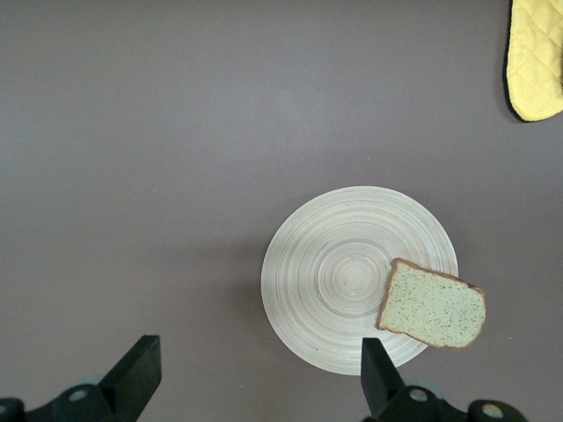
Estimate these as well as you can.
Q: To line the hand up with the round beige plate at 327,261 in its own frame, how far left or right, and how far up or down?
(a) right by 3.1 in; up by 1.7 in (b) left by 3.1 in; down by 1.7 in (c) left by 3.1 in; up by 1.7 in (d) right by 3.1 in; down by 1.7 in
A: d
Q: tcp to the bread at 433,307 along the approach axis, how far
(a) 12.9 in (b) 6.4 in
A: a
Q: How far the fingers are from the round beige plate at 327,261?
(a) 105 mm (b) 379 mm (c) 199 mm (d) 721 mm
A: b
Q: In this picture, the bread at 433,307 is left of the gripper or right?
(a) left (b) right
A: b
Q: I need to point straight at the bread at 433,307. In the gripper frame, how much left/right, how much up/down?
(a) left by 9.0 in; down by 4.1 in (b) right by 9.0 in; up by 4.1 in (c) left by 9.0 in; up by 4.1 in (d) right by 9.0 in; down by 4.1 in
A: d
